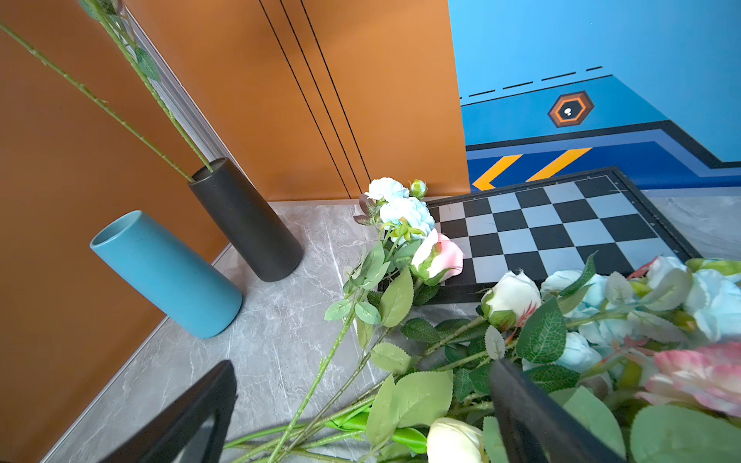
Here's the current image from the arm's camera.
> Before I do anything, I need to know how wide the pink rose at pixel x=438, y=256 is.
Somewhere near 51 mm.
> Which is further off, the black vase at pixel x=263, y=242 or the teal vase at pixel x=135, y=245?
The black vase.
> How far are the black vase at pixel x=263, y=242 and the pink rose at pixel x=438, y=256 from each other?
Roughly 291 mm.
